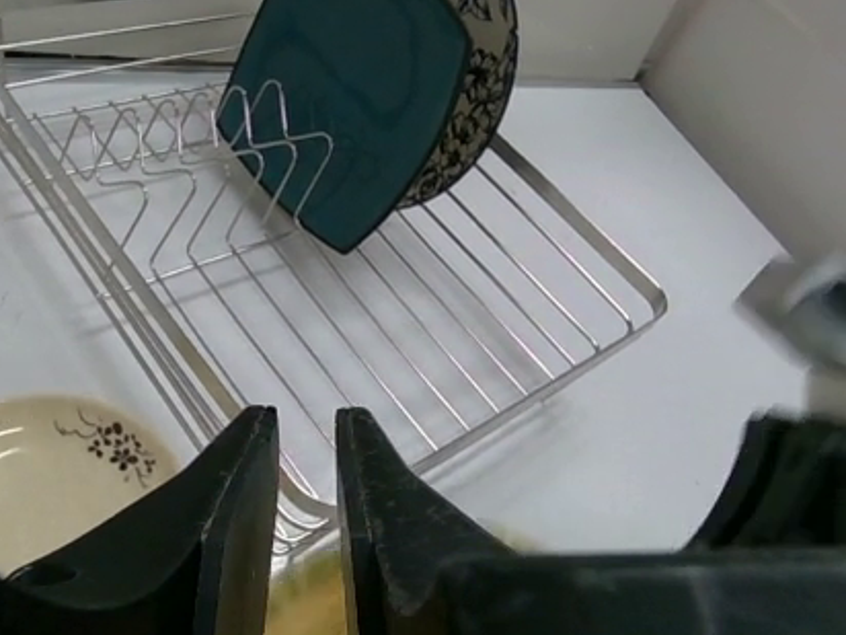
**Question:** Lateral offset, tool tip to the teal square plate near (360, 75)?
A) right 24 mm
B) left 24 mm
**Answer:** A) right 24 mm

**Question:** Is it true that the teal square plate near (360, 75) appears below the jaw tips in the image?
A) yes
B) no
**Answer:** B) no

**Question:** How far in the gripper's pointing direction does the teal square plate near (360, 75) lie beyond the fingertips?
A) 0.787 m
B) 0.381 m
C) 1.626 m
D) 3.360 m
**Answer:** B) 0.381 m

